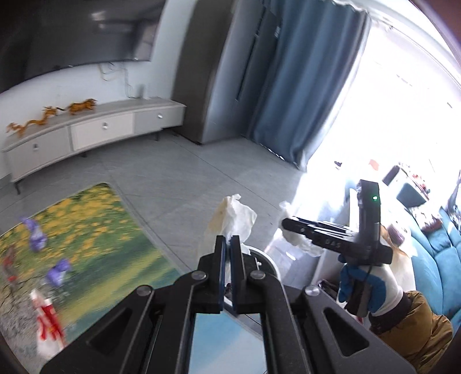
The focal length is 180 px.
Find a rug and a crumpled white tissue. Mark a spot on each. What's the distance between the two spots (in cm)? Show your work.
Rug: at (95, 247), depth: about 27.1 cm
Crumpled white tissue: at (232, 219), depth: about 13.5 cm
Gap across the image: about 28.4 cm
Depth gap = 27.1 - 13.5 = 13.6 cm
Straight-line distance = sqrt(gap across the image^2 + depth gap^2) = sqrt(28.4^2 + 13.6^2) = 31.5 cm
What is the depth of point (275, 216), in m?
1.240
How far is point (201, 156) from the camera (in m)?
1.641
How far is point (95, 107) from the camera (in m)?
1.031
